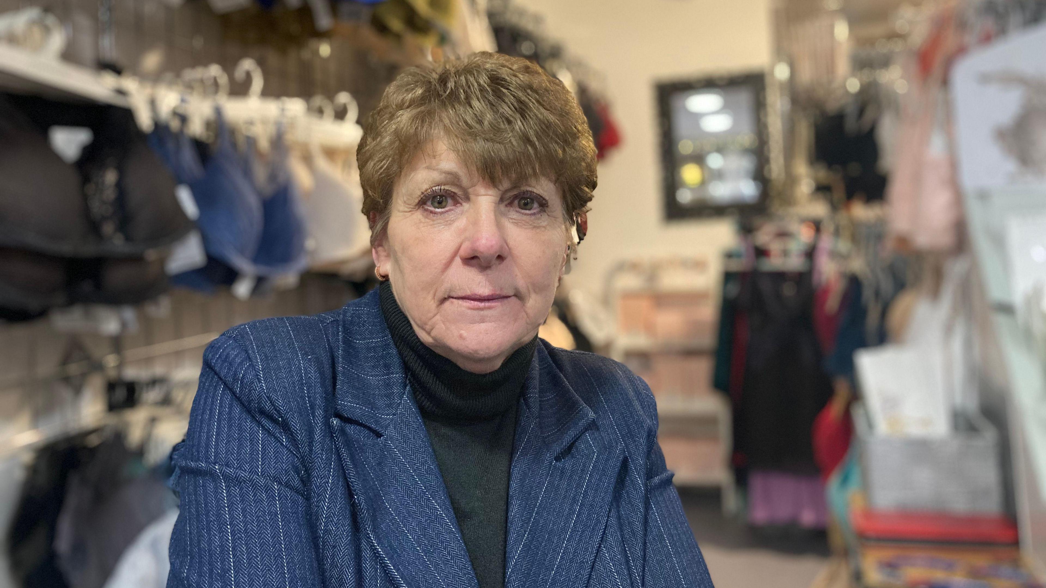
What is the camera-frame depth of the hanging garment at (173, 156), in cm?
185.4
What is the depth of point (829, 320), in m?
3.924
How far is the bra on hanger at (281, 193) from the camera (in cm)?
212.3
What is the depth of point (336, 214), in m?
2.293
